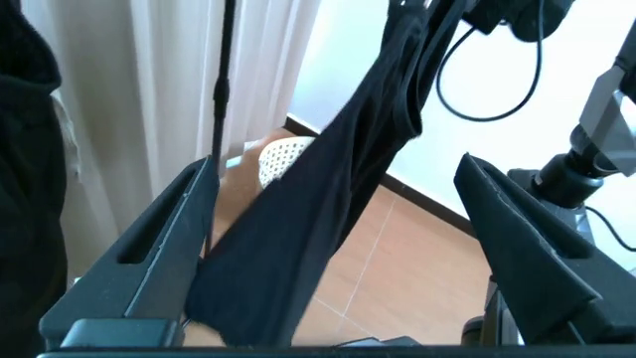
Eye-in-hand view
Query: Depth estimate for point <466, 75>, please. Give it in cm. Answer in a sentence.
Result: The scene depth at point <466, 75> is 136 cm.
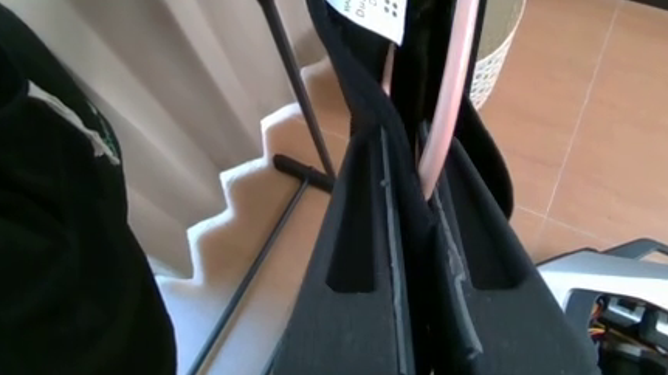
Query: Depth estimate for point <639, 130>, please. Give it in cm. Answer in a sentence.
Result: The scene depth at point <639, 130> is 136 cm.
